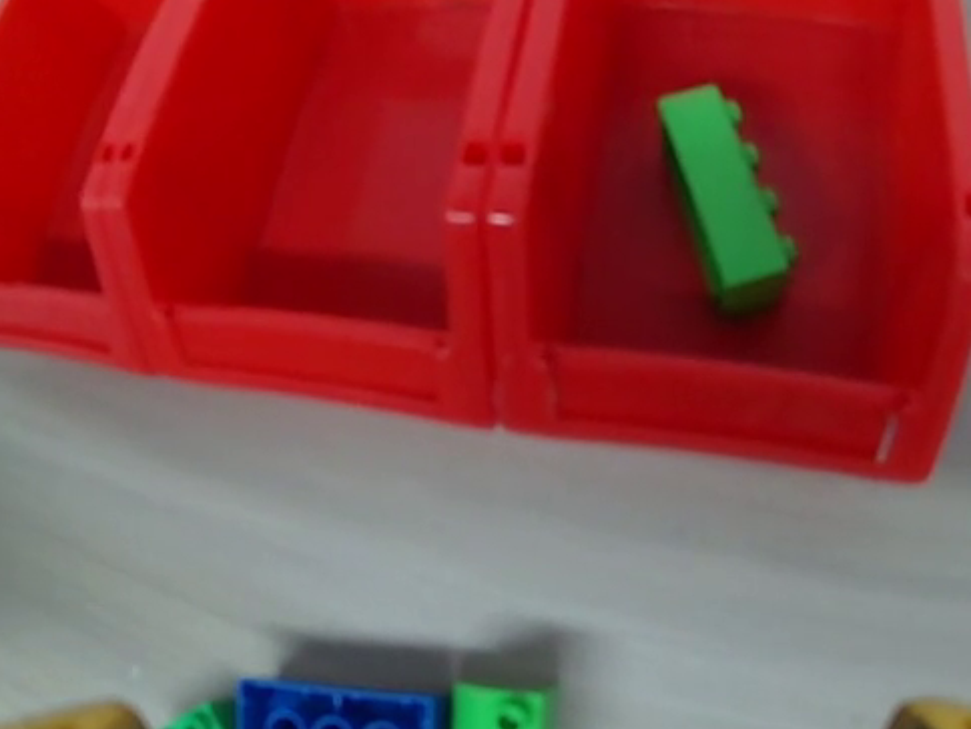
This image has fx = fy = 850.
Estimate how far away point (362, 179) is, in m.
0.296
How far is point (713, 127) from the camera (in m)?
0.239
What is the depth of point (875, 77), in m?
0.266
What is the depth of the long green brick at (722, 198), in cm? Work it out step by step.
Actual size ≈ 2.3 cm
Edge pixels: (685, 210), (762, 187)
Size in the image = √((762 - 685)² + (210 - 187)²) = 80 px
Depth = focal length × actual size / size in the image = 850 × 2.3 / 80 = 24.4 cm
